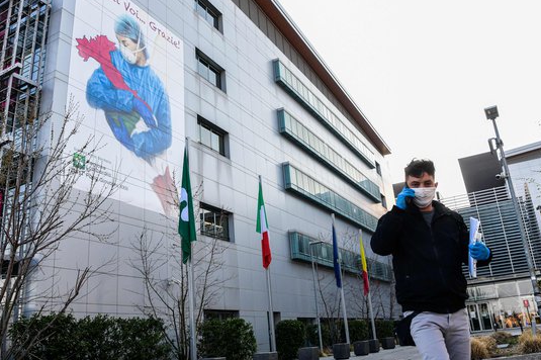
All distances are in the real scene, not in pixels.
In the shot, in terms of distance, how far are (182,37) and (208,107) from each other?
3621 mm

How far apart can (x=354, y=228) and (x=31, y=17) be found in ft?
107

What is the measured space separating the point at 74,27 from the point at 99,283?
8.96 m

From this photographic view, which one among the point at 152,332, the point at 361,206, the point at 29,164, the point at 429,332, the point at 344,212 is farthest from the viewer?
the point at 361,206

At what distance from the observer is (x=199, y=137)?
908 inches

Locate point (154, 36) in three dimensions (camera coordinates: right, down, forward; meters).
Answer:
(-5.18, -6.37, 21.08)

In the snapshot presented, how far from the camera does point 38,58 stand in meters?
16.3

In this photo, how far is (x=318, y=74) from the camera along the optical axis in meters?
43.4

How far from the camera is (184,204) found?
15.1 meters

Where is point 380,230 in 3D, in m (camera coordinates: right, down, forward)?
(0.80, 0.36, 3.47)

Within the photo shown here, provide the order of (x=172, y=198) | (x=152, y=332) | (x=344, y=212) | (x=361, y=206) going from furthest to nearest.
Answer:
(x=361, y=206) → (x=344, y=212) → (x=172, y=198) → (x=152, y=332)

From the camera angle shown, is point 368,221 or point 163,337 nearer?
point 163,337

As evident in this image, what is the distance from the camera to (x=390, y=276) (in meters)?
46.2

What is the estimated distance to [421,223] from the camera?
3484 mm

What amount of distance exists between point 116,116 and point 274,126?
15.1 m

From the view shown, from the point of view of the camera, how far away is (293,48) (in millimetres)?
38887

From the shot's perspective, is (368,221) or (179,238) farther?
(368,221)

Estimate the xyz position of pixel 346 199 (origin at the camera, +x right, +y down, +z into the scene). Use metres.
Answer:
(6.72, 1.75, 42.37)

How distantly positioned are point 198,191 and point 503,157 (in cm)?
1235

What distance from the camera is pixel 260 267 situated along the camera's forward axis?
25146 millimetres

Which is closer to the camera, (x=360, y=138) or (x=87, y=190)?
(x=87, y=190)

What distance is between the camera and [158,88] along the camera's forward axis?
2038cm

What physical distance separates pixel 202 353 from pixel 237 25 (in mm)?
20301
